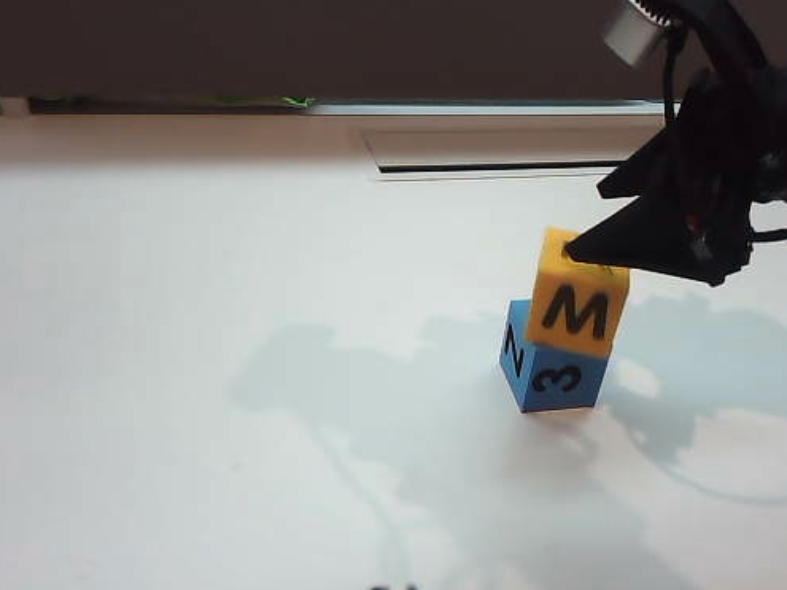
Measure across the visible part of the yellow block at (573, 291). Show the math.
Real size ≈ 5.1 cm
Edges: (534, 283), (624, 303)
Size in pixels = √((624 - 534)² + (303 - 283)²) = 92 px
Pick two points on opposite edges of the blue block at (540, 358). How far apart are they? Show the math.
Real size ≈ 6.6 cm
Edges: (501, 350), (604, 372)
Size in pixels = √((604 - 501)² + (372 - 350)²) = 105 px
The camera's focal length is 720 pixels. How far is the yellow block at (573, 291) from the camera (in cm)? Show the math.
Distance = focal length · real size / size in pixels = 720 · 5.1 / 92 = 39.9 cm
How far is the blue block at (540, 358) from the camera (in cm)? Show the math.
Distance = focal length · real size / size in pixels = 720 · 6.6 / 105 = 45.3 cm
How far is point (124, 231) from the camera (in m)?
0.544
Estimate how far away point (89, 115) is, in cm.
69.0
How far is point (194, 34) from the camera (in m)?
0.667
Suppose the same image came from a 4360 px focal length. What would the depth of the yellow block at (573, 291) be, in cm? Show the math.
Distance = focal length · real size / size in pixels = 4360 · 5.1 / 92 = 241.7 cm
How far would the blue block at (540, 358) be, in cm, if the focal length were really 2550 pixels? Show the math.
Distance = focal length · real size / size in pixels = 2550 · 6.6 / 105 = 160.3 cm
